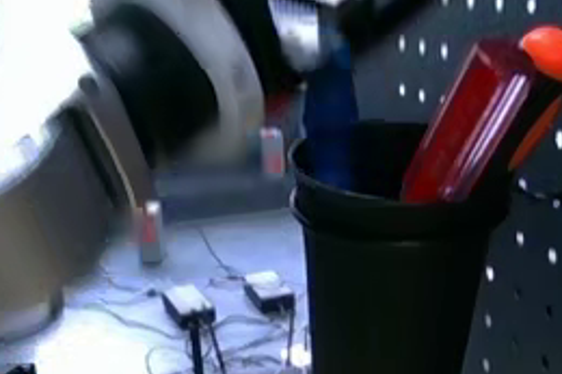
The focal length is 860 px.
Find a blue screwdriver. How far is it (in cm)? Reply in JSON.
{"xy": [331, 117], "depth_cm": 28.8}
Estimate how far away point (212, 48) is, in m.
0.22
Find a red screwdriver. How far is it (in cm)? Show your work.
Location: (485, 117)
Endpoints: (441, 203), (547, 26)
Span in the image = √((547 - 441)² + (203 - 26)²) = 206 px
Actual span ≈ 6.1 cm
Depth = focal length · actual span / span in the image = 860 · 6.1 / 206 = 25.5 cm
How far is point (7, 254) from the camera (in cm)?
20.6
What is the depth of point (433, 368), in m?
0.32
